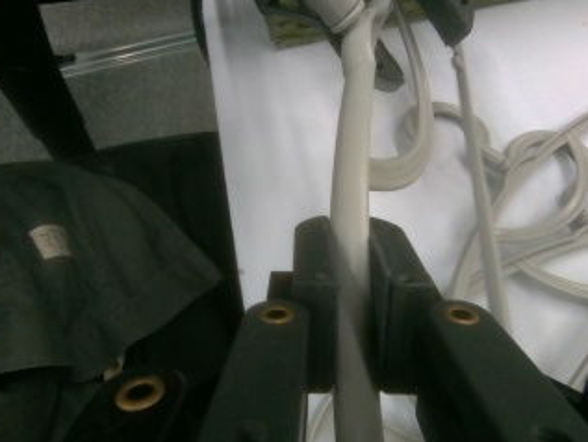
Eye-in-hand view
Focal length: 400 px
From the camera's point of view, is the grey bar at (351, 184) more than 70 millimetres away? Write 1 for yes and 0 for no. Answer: 1
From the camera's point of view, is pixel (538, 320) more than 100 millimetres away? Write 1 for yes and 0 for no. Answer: 1
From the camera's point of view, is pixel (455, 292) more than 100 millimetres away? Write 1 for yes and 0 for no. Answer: 1
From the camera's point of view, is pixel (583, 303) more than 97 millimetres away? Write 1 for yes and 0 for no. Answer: 1
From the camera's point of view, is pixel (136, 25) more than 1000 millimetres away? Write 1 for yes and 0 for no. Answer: 1
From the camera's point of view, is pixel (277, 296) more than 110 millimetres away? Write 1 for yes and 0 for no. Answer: 0
